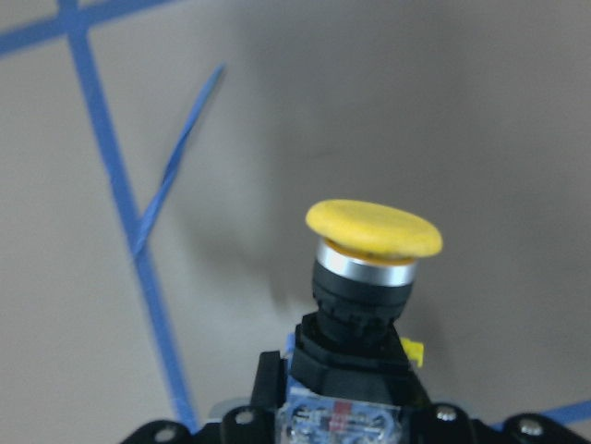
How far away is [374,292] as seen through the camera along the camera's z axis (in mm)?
123

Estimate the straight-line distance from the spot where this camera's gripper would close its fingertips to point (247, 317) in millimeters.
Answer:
60

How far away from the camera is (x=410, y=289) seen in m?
0.131

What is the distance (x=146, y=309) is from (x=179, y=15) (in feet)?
0.446

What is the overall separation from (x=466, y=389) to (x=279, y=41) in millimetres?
185

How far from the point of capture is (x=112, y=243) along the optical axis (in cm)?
20.3

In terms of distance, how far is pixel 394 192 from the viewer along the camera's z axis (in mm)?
196

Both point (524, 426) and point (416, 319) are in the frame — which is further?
point (416, 319)

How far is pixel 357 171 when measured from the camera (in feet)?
0.641

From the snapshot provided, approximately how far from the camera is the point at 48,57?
193 millimetres

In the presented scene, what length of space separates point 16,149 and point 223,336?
131 mm

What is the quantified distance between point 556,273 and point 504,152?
0.203 feet

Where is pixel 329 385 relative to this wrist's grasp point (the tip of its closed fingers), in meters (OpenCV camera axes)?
(-0.004, -0.011, -0.038)

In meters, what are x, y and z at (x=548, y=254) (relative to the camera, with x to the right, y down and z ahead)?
(0.116, 0.014, 0.197)

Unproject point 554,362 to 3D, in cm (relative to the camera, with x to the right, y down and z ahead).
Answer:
(12.3, 6.6, 20.4)

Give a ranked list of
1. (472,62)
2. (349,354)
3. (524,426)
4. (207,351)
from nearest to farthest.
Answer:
(524,426), (349,354), (472,62), (207,351)

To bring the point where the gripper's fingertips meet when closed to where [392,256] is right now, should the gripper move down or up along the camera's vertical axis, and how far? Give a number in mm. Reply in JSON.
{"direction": "up", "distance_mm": 48}

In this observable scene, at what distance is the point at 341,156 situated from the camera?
7.66 inches

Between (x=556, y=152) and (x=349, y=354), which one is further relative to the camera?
(x=556, y=152)

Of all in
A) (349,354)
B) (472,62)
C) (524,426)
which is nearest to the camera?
(524,426)

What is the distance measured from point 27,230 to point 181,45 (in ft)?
0.374

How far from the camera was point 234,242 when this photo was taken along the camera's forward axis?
20.1 centimetres

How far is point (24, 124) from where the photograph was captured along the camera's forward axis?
19.7 cm

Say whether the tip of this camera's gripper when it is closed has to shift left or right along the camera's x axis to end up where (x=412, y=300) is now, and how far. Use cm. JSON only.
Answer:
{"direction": "right", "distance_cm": 4.2}

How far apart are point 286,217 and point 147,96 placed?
3.29 inches

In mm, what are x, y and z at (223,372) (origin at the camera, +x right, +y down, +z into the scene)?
(-36, 73, 210)

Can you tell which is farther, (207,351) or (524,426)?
(207,351)
